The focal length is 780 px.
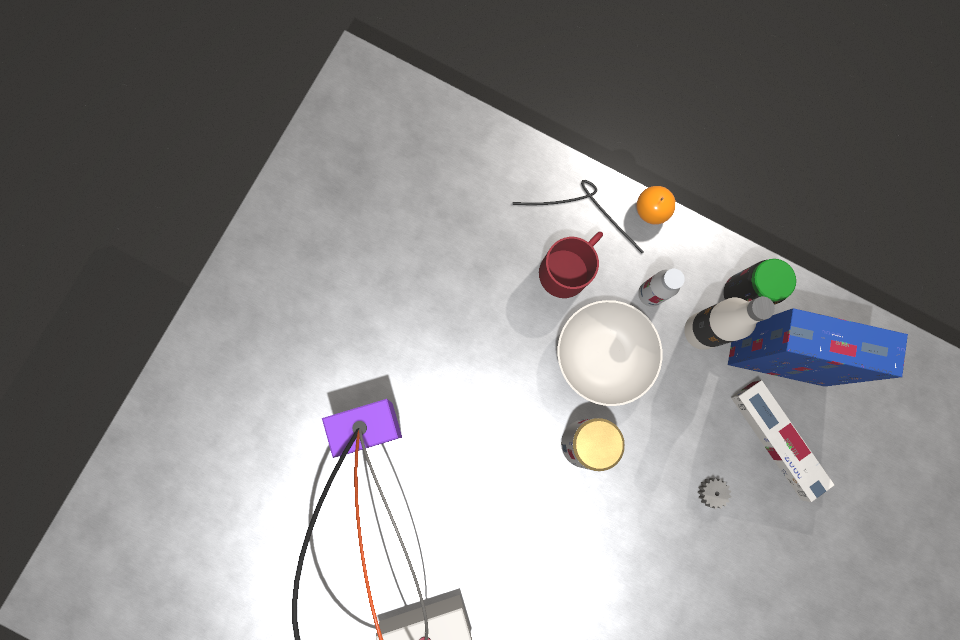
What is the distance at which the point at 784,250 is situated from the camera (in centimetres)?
208.0

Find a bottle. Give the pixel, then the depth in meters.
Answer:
[661, 287], 1.149 meters

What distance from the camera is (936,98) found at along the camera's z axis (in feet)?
7.120

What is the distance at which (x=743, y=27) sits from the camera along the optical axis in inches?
85.27

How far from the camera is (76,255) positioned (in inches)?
77.38

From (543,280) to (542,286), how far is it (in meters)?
0.027

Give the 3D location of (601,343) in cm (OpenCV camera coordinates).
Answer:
(19.1, 3.7, 122.9)

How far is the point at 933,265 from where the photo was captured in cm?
209.9

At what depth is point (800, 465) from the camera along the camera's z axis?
1.189 meters

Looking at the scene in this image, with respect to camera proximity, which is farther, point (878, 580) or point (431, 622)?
point (878, 580)

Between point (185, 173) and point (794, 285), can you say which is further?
point (185, 173)

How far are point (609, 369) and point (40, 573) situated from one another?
0.893 meters

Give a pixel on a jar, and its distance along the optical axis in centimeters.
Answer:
[762, 282], 113.4 centimeters

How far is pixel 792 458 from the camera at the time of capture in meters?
1.190

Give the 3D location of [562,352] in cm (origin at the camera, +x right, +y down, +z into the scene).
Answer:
(12.6, 5.0, 119.6)

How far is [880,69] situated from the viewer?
217.3cm

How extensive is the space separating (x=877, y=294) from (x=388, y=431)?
5.198ft

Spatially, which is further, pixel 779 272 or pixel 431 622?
pixel 779 272

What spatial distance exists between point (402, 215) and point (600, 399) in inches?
16.65
